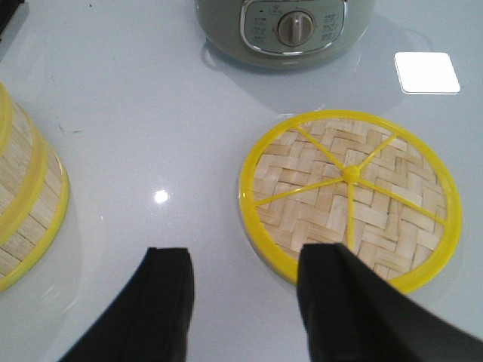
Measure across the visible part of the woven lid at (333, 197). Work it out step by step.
Actual size ≈ 21.7 cm
Edge pixels: (240, 188), (459, 209)
Size in pixels = √((459 - 240)² + (209 - 188)²) = 220 px
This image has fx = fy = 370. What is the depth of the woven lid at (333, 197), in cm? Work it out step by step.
Depth = focal length × actual size / size in pixels = 370 × 21.7 / 220 = 36.5 cm
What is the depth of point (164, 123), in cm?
46.5
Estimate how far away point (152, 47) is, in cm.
54.5
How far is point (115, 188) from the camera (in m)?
0.415
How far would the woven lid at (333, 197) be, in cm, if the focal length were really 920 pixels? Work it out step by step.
Depth = focal length × actual size / size in pixels = 920 × 21.7 / 220 = 90.7 cm
